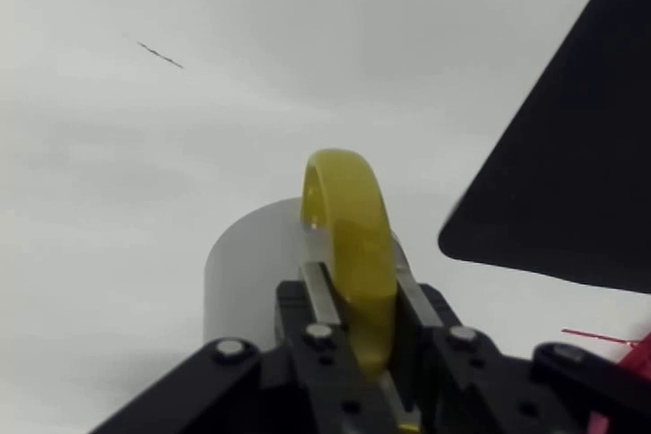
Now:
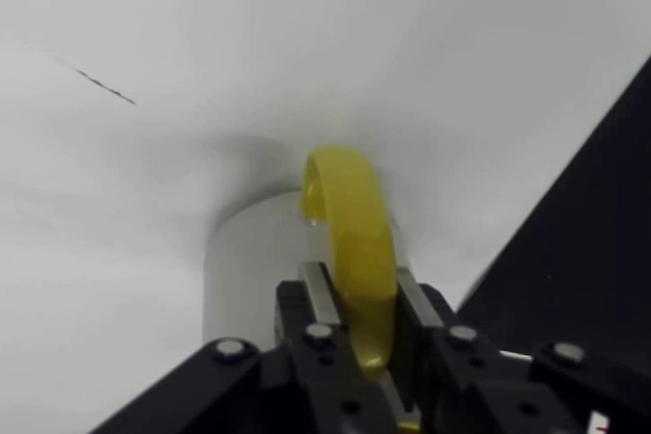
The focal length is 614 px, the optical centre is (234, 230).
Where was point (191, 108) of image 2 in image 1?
[226, 69]
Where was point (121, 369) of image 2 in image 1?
[166, 293]
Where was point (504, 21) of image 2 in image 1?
out of view
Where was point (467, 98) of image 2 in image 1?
[441, 53]
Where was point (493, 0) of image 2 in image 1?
out of view
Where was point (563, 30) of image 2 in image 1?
out of view
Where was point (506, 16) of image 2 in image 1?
out of view
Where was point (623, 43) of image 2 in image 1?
[558, 5]
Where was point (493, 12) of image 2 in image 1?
out of view
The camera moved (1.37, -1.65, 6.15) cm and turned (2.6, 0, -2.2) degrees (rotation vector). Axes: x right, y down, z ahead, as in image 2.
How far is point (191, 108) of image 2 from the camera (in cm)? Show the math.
Same point in image 1: (226, 69)
Lens distortion: small
Without the rotation = (226, 69) rotated by (-2.6, 0, 2.2) degrees = (232, 98)
Disparity in x = 232 - 191 = 41 px
Pixels from centre = 232 - 234 = -2 px
Depth = (focal length × move right - pixels from centre × move ahead) / disparity = (614 × 1.37 - (-2) × 6.15) / 41 = (841.18 - (-12.3)) / 41 = 853.48 / 41 = 20.8 cm
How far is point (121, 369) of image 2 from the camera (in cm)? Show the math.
Same point in image 1: (166, 293)
Lens distortion: small
Without the rotation = (166, 293) rotated by (-2.6, 0, 2.2) degrees = (163, 319)
Disparity in y = 319 - 369 = -50 px
Pixels from centre = 319 - 230 = 89 px
Depth = (focal length × move down - pixels from centre × move ahead) / disparity = (614 × (-1.65) - 89 × 6.15) / (-50) = (-1013.1 - 547.35) / (-50) = -1560.45 / (-50) = 31.2 cm
